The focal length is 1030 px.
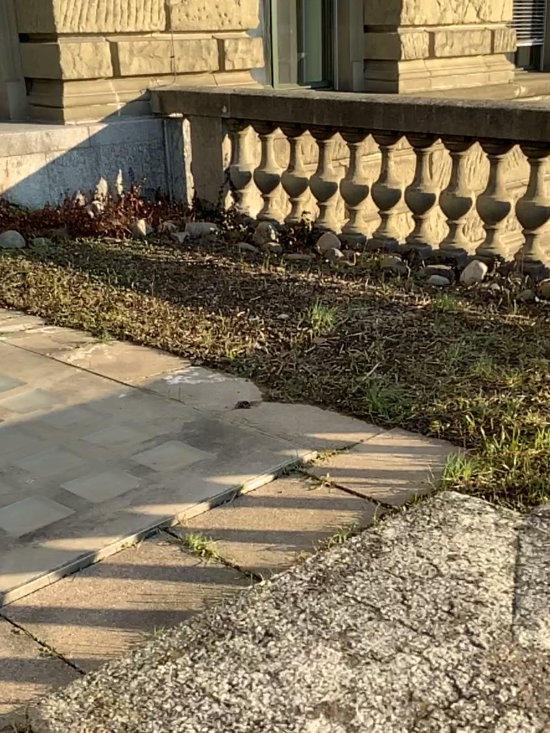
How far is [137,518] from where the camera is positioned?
8.75 ft

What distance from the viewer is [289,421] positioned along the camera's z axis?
326 centimetres

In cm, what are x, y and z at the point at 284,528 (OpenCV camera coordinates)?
(2, 41, 258)

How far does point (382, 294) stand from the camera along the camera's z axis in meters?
4.50

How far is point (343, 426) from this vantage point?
3.21 metres

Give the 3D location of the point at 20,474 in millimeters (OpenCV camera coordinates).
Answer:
(-716, 306, 2932)

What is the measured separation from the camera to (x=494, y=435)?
3084mm

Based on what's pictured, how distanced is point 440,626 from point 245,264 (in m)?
4.30

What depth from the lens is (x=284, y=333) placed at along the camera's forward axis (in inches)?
160

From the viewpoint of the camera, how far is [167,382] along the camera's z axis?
3617 millimetres

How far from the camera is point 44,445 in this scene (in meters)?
3.11

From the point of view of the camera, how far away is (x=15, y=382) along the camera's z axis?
368 cm

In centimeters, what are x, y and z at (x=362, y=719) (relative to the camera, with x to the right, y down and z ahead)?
(6, 24, 70)
